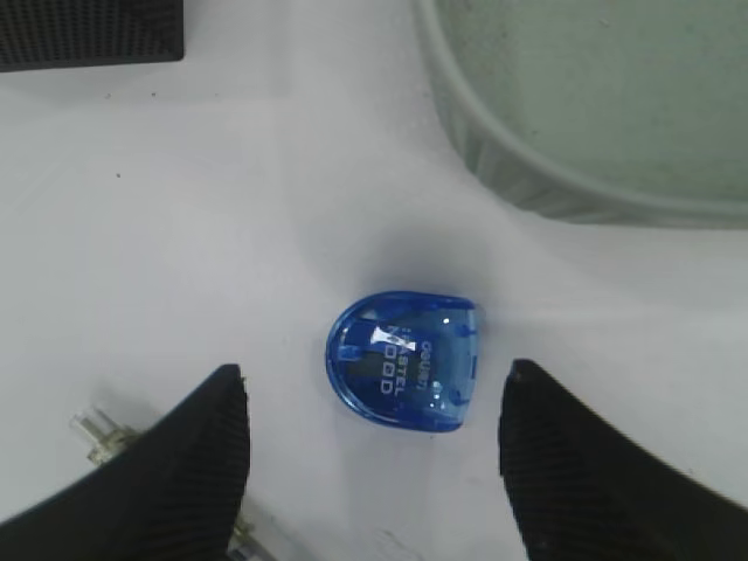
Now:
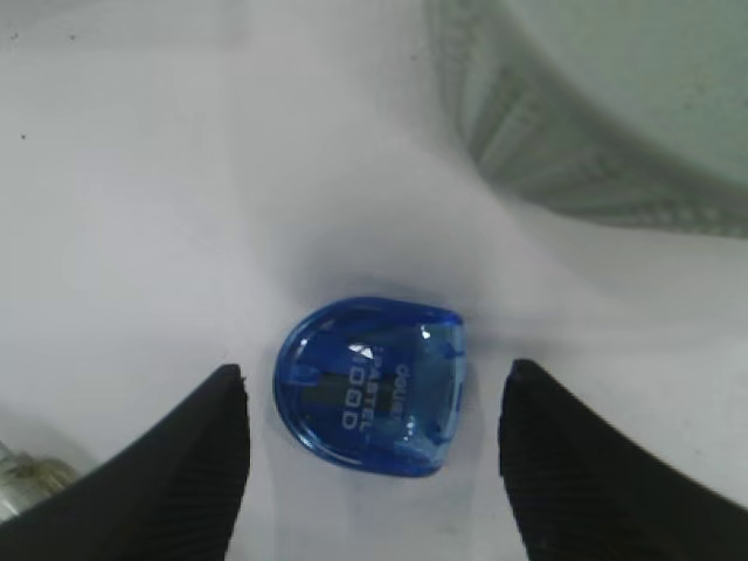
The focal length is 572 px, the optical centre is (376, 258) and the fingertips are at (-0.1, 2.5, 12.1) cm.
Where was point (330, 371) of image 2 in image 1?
[368, 349]
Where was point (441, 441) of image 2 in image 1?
[461, 402]
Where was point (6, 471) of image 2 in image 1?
[116, 440]
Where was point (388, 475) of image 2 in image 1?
[420, 431]
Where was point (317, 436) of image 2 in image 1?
[361, 401]
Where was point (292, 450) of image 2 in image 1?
[343, 413]
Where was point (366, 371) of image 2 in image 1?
[397, 347]
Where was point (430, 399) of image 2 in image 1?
[450, 369]
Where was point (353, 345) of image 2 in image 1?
[386, 328]
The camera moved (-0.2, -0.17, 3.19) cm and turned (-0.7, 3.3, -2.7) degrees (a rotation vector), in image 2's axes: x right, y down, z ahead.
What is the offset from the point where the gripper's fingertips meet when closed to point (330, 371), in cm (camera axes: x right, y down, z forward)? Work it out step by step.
Match in image 1: (368, 349)
Lens distortion: small
Without the rotation = (368, 349) rotated by (0.7, -3.3, 2.7) degrees = (331, 341)
Shift in y = 341 - 371 = -30 px
Pixels from centre = 341 - 258 = 83 px
Depth = (focal length * move down - pixels from centre * move ahead) / shift = (572 * (-0.17) - 83 * 3.19) / (-30) = (-97.24 - 264.77) / (-30) = -362.01 / (-30) = 12.1 cm
Right of the camera = (x - centre x) * depth / focal length = (330 - 376) * 12.1 / 572 = -1.0 cm
Down from the camera = (y - centre y) * depth / focal length = (371 - 258) * 12.1 / 572 = 2.4 cm
Offset = (right, down, depth) - fingertips = (-1.0, 2.4, 12.1) - (-0.1, 2.5, 12.1) = (-0.9, -0.1, 0.0) cm
Between the fingers? yes
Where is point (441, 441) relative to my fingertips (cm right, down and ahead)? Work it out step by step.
Match in image 1: (461, 402)
Lens distortion: small
Without the rotation = (461, 402) rotated by (0.7, -3.3, 2.7) degrees = (421, 397)
Shift in y = 397 - 441 = -44 px
Pixels from centre = 397 - 258 = 139 px
Depth = (focal length * move down - pixels from centre * move ahead) / shift = (572 * (-0.17) - 139 * 3.19) / (-44) = (-97.24 - 443.41) / (-44) = -540.65 / (-44) = 12.3 cm
Right of the camera = (x - centre x) * depth / focal length = (441 - 376) * 12.3 / 572 = 1.4 cm
Down from the camera = (y - centre y) * depth / focal length = (441 - 258) * 12.3 / 572 = 3.9 cm
Offset = (right, down, depth) - fingertips = (1.4, 3.9, 12.3) - (-0.1, 2.5, 12.1) = (1.5, 1.4, 0.2) cm
Between the fingers? maybe
